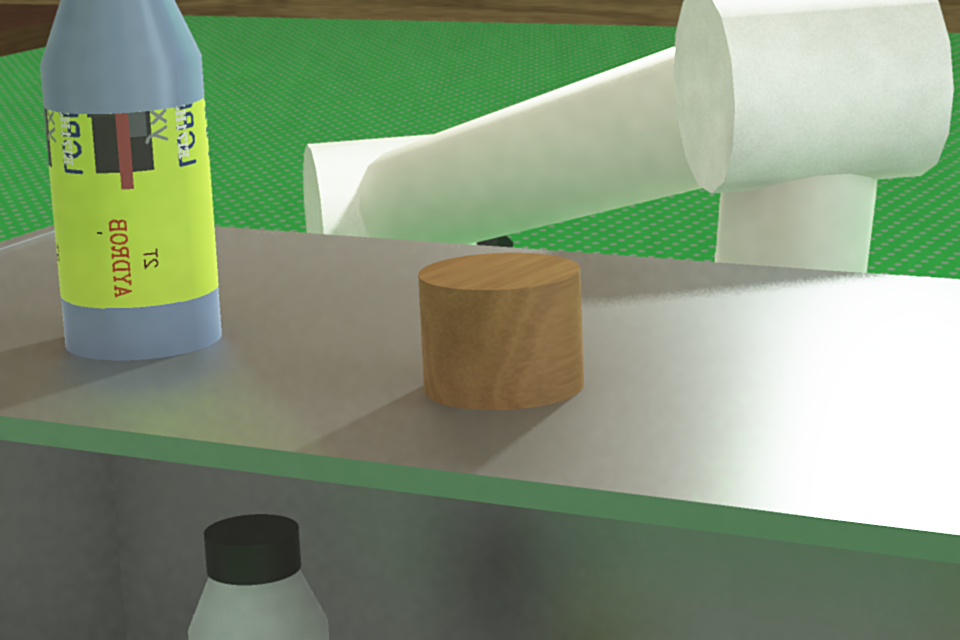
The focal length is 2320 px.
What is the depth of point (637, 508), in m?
0.518
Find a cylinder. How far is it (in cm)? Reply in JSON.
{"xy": [501, 330], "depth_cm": 58.1}
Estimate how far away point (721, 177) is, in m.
0.774
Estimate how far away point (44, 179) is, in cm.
297.3
